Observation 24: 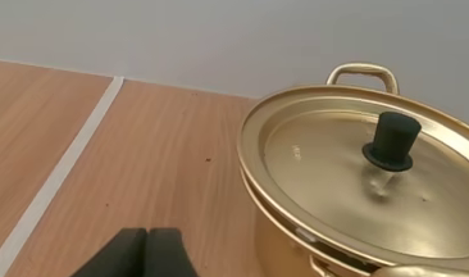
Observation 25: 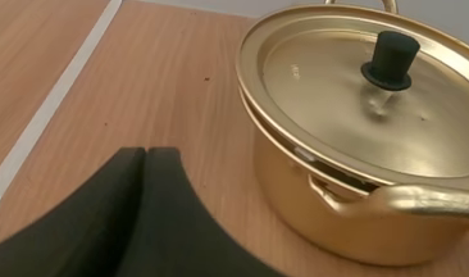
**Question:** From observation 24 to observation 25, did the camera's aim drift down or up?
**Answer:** Down

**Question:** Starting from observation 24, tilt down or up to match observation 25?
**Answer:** Down

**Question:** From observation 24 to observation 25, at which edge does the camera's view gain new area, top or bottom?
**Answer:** Bottom

